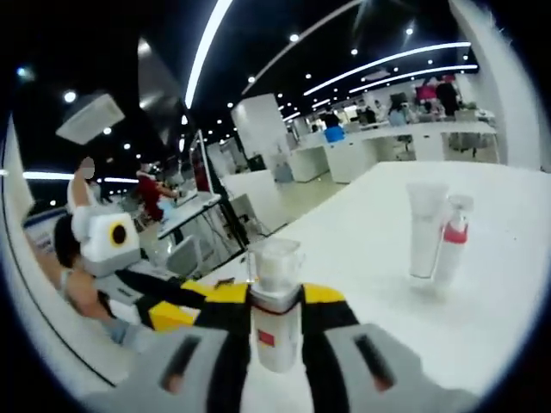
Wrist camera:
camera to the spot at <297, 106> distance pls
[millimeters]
Around 4831 millimeters.

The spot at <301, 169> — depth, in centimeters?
Roughly 366.8 centimeters.

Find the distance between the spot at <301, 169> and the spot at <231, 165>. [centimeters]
Looks like 240.3 centimeters.

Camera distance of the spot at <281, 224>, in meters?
The spot at <281, 224> sits about 2.282 meters away.

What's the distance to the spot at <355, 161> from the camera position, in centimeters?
Around 248.5 centimeters.

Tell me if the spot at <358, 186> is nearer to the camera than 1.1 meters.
yes

